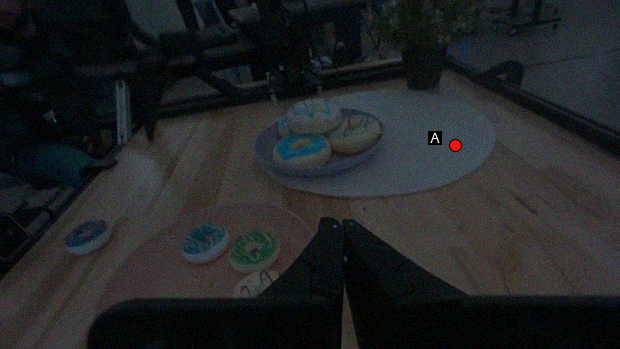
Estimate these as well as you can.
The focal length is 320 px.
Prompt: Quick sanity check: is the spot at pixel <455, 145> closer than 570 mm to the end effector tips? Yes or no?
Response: Yes.

